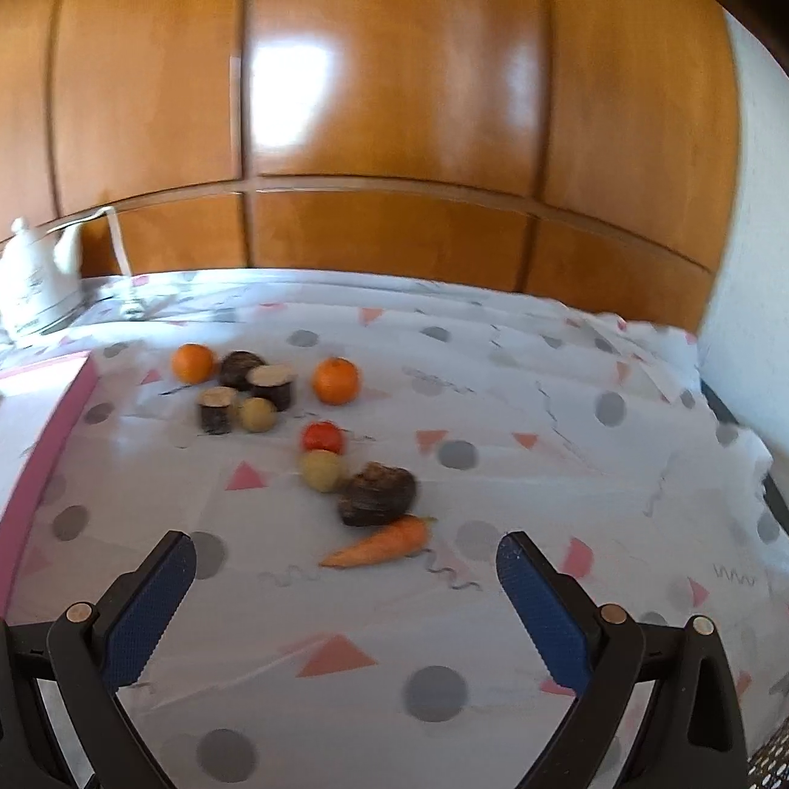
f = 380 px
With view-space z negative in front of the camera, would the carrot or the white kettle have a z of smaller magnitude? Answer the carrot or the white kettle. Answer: The carrot
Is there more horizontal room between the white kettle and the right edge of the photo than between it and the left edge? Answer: Yes
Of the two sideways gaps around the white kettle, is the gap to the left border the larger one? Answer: No
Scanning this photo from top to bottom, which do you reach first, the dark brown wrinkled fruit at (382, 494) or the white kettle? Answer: The white kettle
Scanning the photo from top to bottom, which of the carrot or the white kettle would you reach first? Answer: The white kettle
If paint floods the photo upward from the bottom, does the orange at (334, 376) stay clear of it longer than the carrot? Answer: Yes
